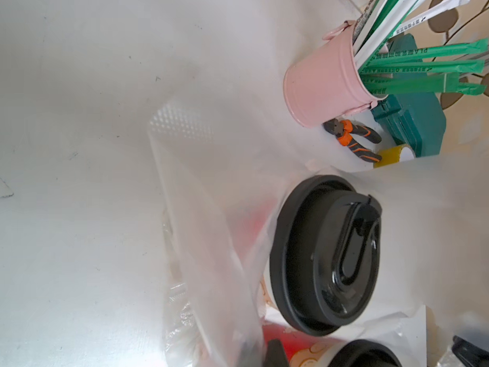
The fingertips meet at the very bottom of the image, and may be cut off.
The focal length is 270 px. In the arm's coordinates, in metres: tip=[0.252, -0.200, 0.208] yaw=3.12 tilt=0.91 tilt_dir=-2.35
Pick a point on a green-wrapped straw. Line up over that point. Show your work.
Green-wrapped straw: pixel (387, 67)
Where the gripper would land: (122, 289)
Error right in the image ≈ 0.257 m
Error up in the image ≈ 0.245 m
Image right, in the arm's axes = (cos(yaw), sin(yaw)) = (cos(3.12), sin(3.12)) = (-1.000, 0.022)
Image up, in the arm's axes = (-sin(yaw), cos(yaw)) = (-0.022, -1.000)
Move = error right × image right + error up × image up = 0.257 × (-1.000, 0.022) + 0.245 × (-0.022, -1.000) = (-0.262, -0.239) m
Goal = tip + move = (0.252, -0.200) + (-0.262, -0.239) = (-0.010, -0.439) m
Distance to move = √((-0.262)² + (-0.239)²) = 0.355 m
Lined up before the move (within 0.02 m)? 0.355 ≥ 0.02, so no
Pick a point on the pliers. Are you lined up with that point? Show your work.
Pliers: pixel (340, 128)
Where the gripper would land: (122, 289)
Error right in the image ≈ 0.305 m
Error up in the image ≈ 0.215 m
Image right, in the arm's axes = (cos(yaw), sin(yaw)) = (cos(3.12), sin(3.12)) = (-1.000, 0.022)
Image up, in the arm's axes = (-sin(yaw), cos(yaw)) = (-0.022, -1.000)
Move = error right × image right + error up × image up = 0.305 × (-1.000, 0.022) + 0.215 × (-0.022, -1.000) = (-0.310, -0.208) m
Goal = tip + move = (0.252, -0.200) + (-0.310, -0.208) = (-0.058, -0.408) m
Distance to move = √((-0.310)² + (-0.208)²) = 0.373 m
Lined up (within 0.02 m)? 0.373 ≥ 0.02, so no
